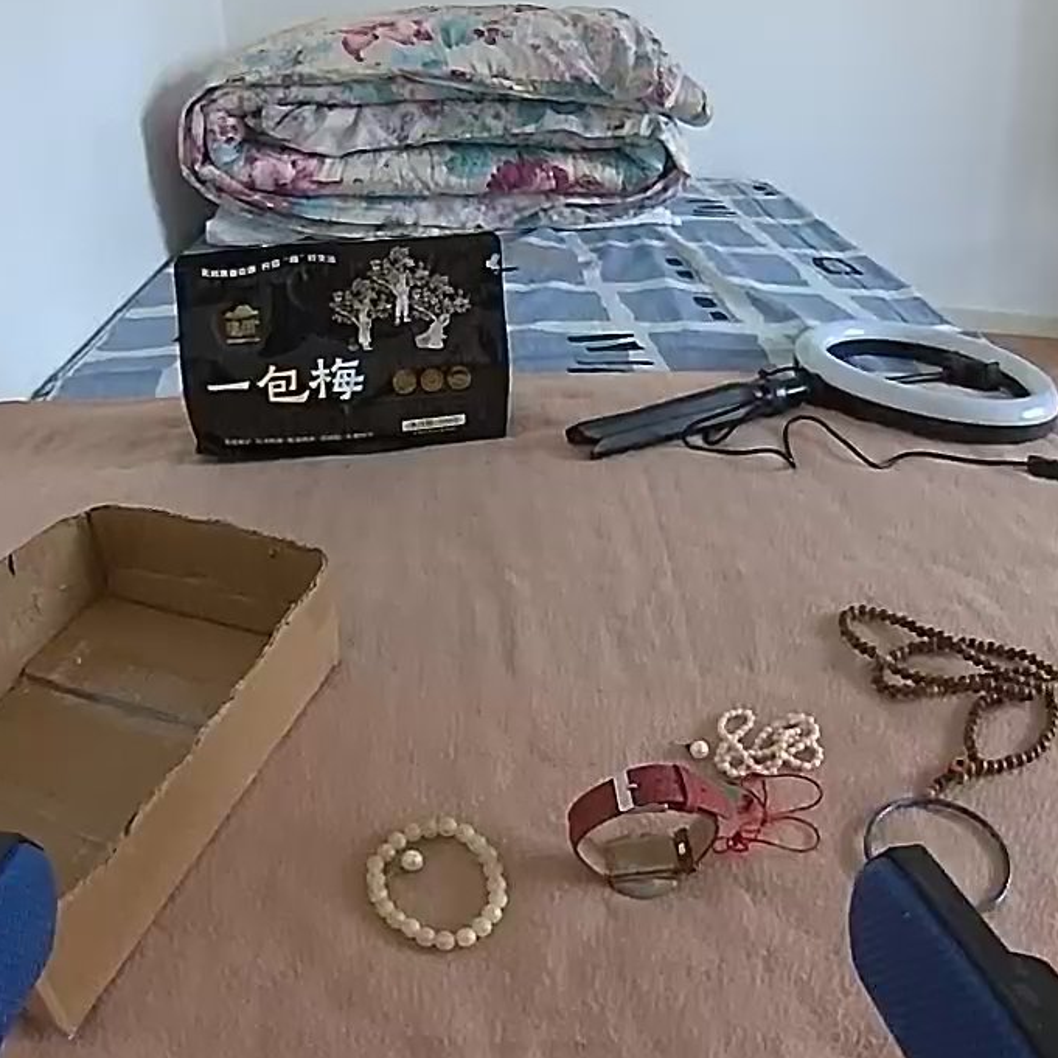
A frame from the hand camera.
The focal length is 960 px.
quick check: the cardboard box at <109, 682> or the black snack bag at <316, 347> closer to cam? Looks like the cardboard box.
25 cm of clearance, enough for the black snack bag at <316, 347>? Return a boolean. true
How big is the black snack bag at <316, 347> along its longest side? around 23.1 cm
